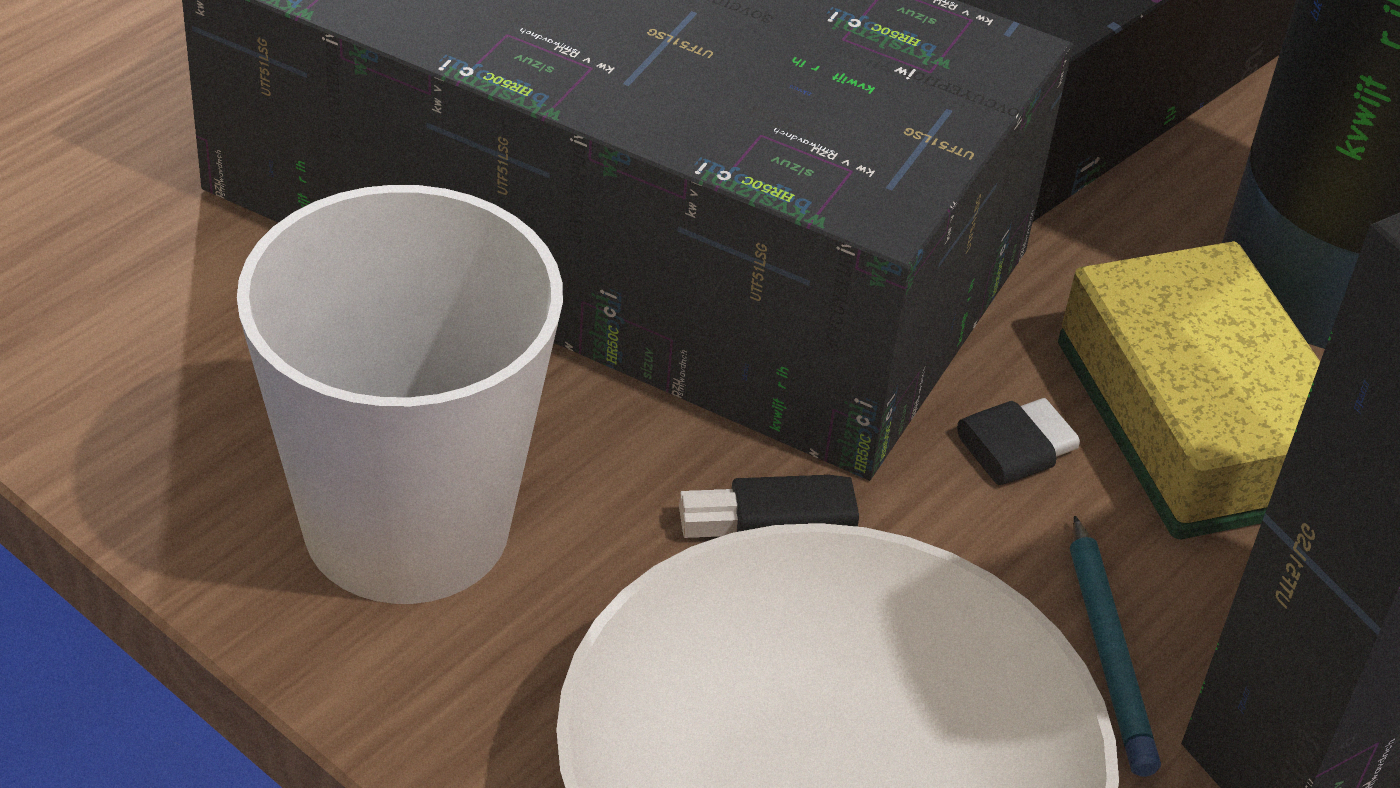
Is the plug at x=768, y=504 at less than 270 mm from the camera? Nope
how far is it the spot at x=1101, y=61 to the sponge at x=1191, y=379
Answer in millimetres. 118
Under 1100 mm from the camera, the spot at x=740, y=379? Yep
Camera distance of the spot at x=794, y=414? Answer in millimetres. 680
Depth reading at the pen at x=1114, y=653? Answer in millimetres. 634
